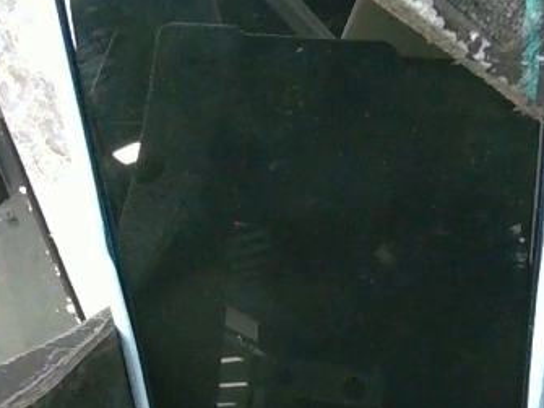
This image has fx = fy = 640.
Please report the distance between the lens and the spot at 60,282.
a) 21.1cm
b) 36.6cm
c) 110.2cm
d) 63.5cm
b) 36.6cm
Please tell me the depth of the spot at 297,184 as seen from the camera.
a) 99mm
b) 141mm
a) 99mm
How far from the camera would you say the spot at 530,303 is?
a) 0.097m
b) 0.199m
a) 0.097m
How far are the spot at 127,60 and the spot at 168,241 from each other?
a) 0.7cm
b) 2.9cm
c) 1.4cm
b) 2.9cm
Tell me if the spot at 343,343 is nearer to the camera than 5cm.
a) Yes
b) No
b) No
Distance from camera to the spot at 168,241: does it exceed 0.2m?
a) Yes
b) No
b) No
